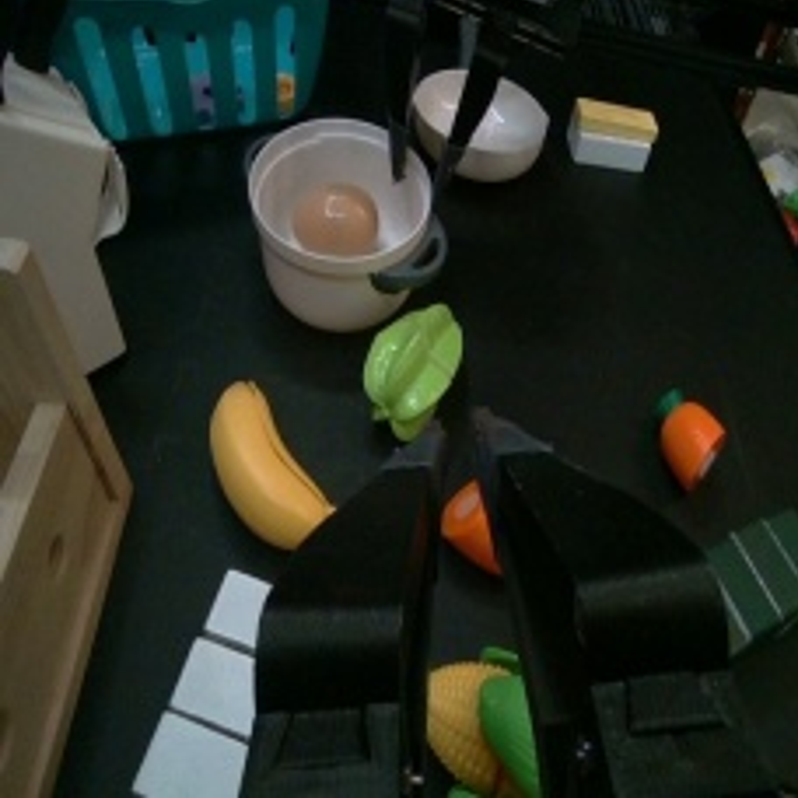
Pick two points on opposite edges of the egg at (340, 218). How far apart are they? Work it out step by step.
Physical span ≈ 5.3 cm
Edges: (295, 218), (376, 218)
Apparent span = 376 - 295 = 81 px
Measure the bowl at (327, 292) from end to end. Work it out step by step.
Physical span ≈ 10.7 cm
Edges: (261, 239), (429, 206)
Apparent span = sqrt((429 - 261)^2 + (239 - 206)^2) = 171 px
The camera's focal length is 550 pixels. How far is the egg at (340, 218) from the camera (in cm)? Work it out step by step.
Depth = focal length * physical span / apparent span = 550 * 5.3 / 81 = 36.0 cm
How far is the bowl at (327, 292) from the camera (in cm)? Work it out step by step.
Depth = focal length * physical span / apparent span = 550 * 10.7 / 171 = 34.4 cm
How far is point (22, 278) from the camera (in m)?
0.187
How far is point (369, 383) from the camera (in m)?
0.302
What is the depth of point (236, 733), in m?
0.199
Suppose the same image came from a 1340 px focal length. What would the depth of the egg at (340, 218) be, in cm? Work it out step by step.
Depth = focal length * physical span / apparent span = 1340 * 5.3 / 81 = 87.7 cm
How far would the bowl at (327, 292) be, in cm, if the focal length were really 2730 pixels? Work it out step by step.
Depth = focal length * physical span / apparent span = 2730 * 10.7 / 171 = 170.8 cm
